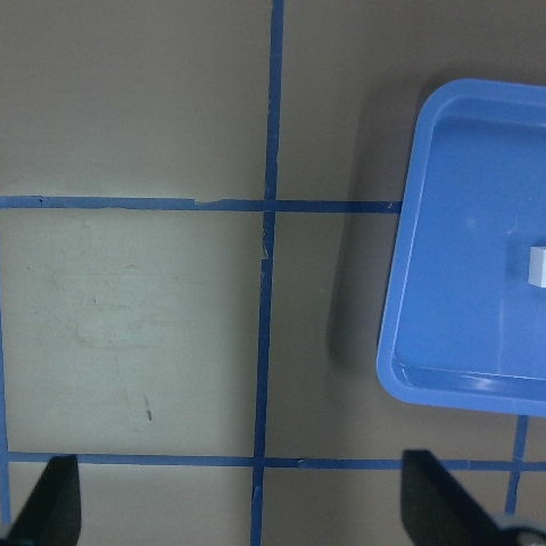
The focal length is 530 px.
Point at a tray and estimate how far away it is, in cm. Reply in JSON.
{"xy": [465, 228], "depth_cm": 44.9}
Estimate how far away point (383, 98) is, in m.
0.43
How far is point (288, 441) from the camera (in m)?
0.49
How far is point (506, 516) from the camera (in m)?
0.50
